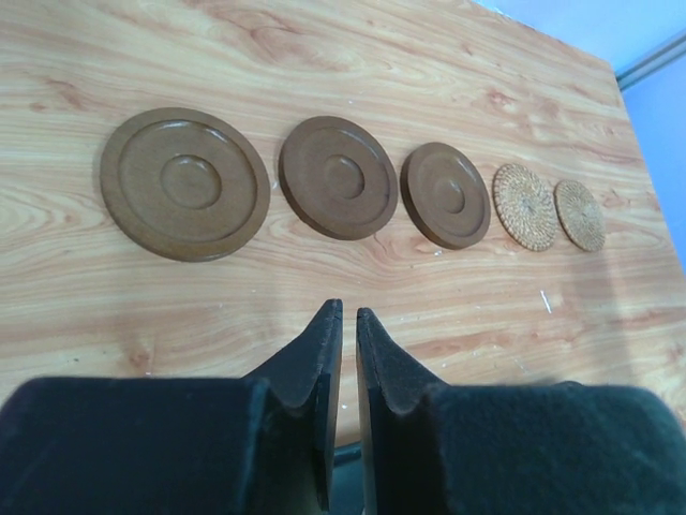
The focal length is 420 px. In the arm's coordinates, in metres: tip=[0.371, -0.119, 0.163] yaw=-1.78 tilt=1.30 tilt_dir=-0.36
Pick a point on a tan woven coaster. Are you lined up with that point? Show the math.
Tan woven coaster: pixel (525, 208)
Going straight down, the gripper lands at: (236, 364)
Error right in the image ≈ 0.305 m
Error up in the image ≈ 0.202 m
Image right, in the arm's axes = (cos(yaw), sin(yaw)) = (cos(-1.78), sin(-1.78)) = (-0.208, -0.978)
Image up, in the arm's axes = (-sin(yaw), cos(yaw)) = (0.978, -0.208)
Move = error right × image right + error up × image up = 0.305 × (-0.208, -0.978) + 0.202 × (0.978, -0.208) = (0.134, -0.340) m
New position = tip + move = (0.371, -0.119) + (0.134, -0.340) = (0.505, -0.459) m
Distance to move = √(0.134² + (-0.340)²) = 0.365 m
Lined up (within 0.02 m)? 0.365 ≥ 0.02, so no
